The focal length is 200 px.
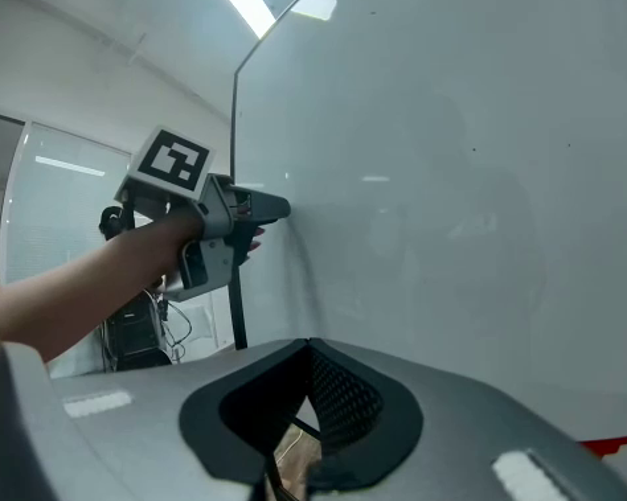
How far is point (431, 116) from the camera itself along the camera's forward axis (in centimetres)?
14.7

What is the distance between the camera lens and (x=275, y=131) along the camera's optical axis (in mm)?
310

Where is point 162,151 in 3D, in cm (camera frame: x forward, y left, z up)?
(13.9, 13.4, 8.7)

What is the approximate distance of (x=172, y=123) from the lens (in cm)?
189.3

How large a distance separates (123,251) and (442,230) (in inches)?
11.52

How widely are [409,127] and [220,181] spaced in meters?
0.19

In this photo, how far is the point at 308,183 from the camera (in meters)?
0.26

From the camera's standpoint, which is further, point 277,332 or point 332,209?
point 277,332

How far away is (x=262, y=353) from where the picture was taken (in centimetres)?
8.7

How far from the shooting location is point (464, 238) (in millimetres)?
141

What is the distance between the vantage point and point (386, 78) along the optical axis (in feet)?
0.56

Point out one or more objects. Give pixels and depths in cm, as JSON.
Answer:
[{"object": "big whiteboard", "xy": [479, 144], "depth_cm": 12.4}]

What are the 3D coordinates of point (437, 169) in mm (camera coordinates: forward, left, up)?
(152, -108, 69)

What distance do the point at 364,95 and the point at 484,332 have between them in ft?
0.87

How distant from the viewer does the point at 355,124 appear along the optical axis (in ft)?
0.67

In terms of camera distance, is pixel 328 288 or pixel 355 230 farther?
pixel 328 288

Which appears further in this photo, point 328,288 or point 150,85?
point 150,85

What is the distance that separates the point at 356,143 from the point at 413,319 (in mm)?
194
